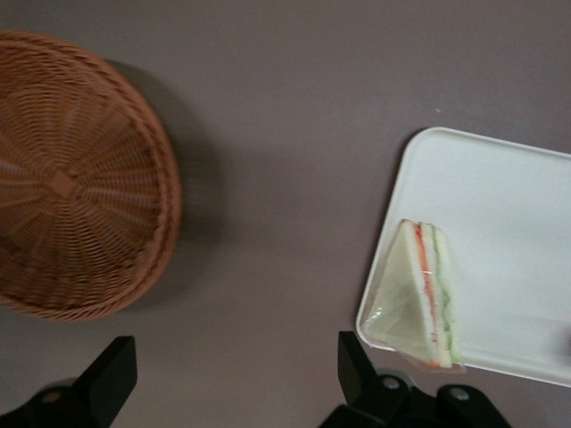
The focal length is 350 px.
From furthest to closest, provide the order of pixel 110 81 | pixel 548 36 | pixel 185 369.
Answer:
pixel 185 369 > pixel 548 36 > pixel 110 81

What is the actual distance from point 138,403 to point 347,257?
13.93 inches

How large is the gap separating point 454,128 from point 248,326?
0.331 meters

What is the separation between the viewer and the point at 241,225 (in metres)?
0.402

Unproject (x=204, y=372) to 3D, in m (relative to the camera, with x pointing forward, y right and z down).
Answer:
(0.456, -0.110, 0.204)

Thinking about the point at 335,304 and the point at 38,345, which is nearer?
the point at 335,304

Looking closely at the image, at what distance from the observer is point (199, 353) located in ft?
1.474

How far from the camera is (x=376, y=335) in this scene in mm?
415

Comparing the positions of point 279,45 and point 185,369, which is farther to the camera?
point 185,369

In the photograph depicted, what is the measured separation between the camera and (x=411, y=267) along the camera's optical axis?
0.356 metres

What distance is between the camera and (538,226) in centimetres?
38.4

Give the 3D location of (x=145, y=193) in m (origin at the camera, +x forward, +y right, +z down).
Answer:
(0.381, -0.157, -0.027)

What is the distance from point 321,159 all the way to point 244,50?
138 millimetres

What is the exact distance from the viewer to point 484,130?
362mm

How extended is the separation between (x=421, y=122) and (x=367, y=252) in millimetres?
155

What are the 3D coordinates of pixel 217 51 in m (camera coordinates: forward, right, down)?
(0.356, -0.073, -0.173)

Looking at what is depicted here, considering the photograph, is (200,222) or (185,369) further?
(185,369)

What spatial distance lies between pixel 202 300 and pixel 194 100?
9.32 inches

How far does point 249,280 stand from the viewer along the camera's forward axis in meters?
0.419

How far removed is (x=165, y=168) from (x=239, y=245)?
0.418 ft

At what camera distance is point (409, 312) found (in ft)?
1.157

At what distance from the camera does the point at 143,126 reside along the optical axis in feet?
1.050

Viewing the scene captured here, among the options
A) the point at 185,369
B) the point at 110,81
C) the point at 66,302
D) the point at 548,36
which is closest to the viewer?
the point at 110,81
